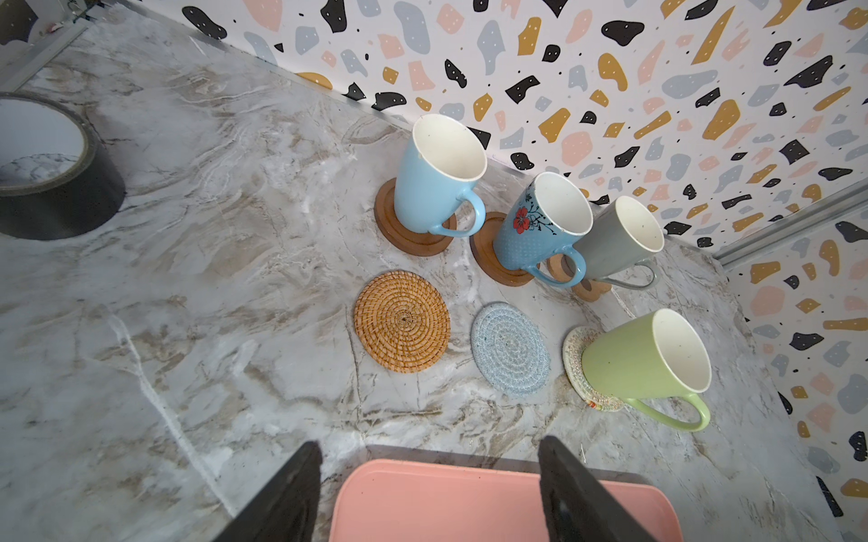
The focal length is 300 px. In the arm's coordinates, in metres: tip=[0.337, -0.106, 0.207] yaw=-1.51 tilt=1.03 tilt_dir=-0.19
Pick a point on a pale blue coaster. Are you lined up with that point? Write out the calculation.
Pale blue coaster: at (511, 354)
Where the gripper would land if lowered vertically: (335, 469)
Error right in the picture ≈ 0.185 m
Error up in the picture ≈ 0.108 m
Picture right, in the arm's axes = (cos(yaw), sin(yaw)) = (cos(-1.51), sin(-1.51)) = (0.061, -0.998)
Picture up, in the arm's axes = (-sin(yaw), cos(yaw)) = (0.998, 0.061)
Move = error right × picture right + error up × picture up = 0.185 × (0.061, -0.998) + 0.108 × (0.998, 0.061) = (0.119, -0.178) m
Target = tip + move = (0.337, -0.106) + (0.119, -0.178) = (0.456, -0.284) m
Distance to move = √(0.119² + (-0.178)²) = 0.214 m
Lined up (within 0.02 m)? 0.214 ≥ 0.02, so no
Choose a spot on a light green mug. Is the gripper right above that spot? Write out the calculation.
Light green mug: at (646, 360)
Where the gripper would land if lowered vertically: (335, 469)
Error right in the picture ≈ 0.284 m
Error up in the picture ≈ 0.087 m
Picture right, in the arm's axes = (cos(yaw), sin(yaw)) = (cos(-1.51), sin(-1.51)) = (0.061, -0.998)
Picture up, in the arm's axes = (-sin(yaw), cos(yaw)) = (0.998, 0.061)
Move = error right × picture right + error up × picture up = 0.284 × (0.061, -0.998) + 0.087 × (0.998, 0.061) = (0.104, -0.278) m
Target = tip + move = (0.337, -0.106) + (0.104, -0.278) = (0.441, -0.384) m
Distance to move = √(0.104² + (-0.278)²) = 0.297 m
Lined up (within 0.02 m)? 0.297 ≥ 0.02, so no
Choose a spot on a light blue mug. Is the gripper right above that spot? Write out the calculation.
Light blue mug: at (429, 196)
Where the gripper would land if lowered vertically: (335, 469)
Error right in the picture ≈ 0.051 m
Error up in the picture ≈ 0.224 m
Picture right, in the arm's axes = (cos(yaw), sin(yaw)) = (cos(-1.51), sin(-1.51)) = (0.061, -0.998)
Picture up, in the arm's axes = (-sin(yaw), cos(yaw)) = (0.998, 0.061)
Move = error right × picture right + error up × picture up = 0.051 × (0.061, -0.998) + 0.224 × (0.998, 0.061) = (0.227, -0.037) m
Target = tip + move = (0.337, -0.106) + (0.227, -0.037) = (0.564, -0.143) m
Distance to move = √(0.227² + (-0.037)²) = 0.230 m
Lined up (within 0.02 m)? 0.230 ≥ 0.02, so no
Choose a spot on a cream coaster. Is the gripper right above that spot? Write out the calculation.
Cream coaster: at (583, 335)
Where the gripper would land if lowered vertically: (335, 469)
Error right in the picture ≈ 0.307 m
Error up in the picture ≈ 0.145 m
Picture right, in the arm's axes = (cos(yaw), sin(yaw)) = (cos(-1.51), sin(-1.51)) = (0.061, -0.998)
Picture up, in the arm's axes = (-sin(yaw), cos(yaw)) = (0.998, 0.061)
Move = error right × picture right + error up × picture up = 0.307 × (0.061, -0.998) + 0.145 × (0.998, 0.061) = (0.163, -0.298) m
Target = tip + move = (0.337, -0.106) + (0.163, -0.298) = (0.500, -0.404) m
Distance to move = √(0.163² + (-0.298)²) = 0.340 m
Lined up (within 0.02 m)? 0.340 ≥ 0.02, so no
